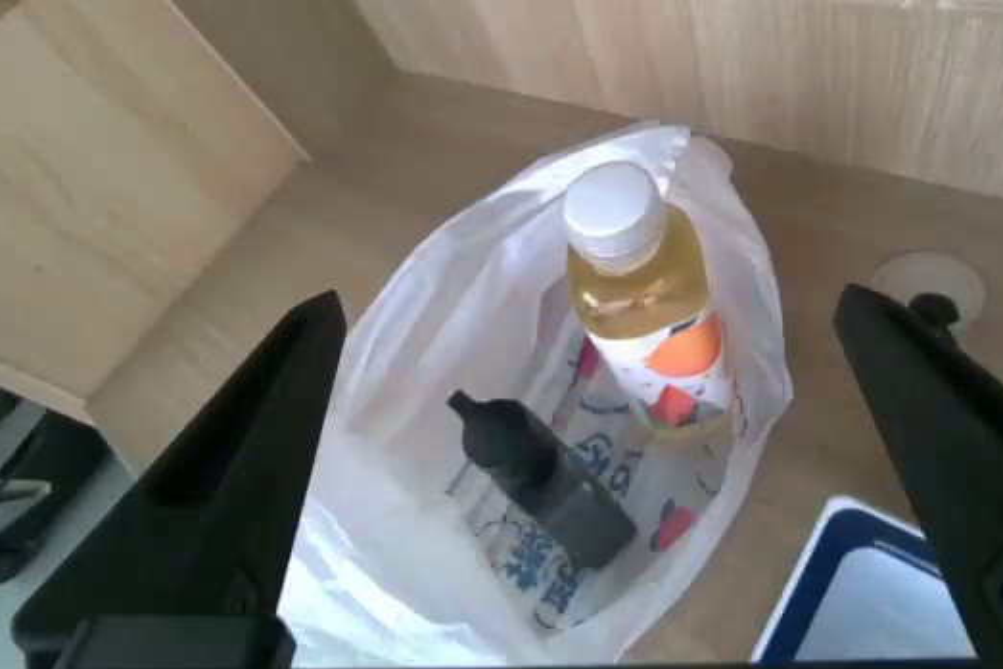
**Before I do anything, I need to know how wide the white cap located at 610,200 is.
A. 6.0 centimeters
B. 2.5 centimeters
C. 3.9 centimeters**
C

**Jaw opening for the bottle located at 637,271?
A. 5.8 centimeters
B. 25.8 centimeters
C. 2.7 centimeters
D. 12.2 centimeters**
A

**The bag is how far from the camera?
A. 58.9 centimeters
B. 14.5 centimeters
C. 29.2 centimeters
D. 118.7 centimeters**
C

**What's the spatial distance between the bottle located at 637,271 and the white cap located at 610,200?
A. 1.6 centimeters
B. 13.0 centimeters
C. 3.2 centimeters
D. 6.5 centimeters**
C

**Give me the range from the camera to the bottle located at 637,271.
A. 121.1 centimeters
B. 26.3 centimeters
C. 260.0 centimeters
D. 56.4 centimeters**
B

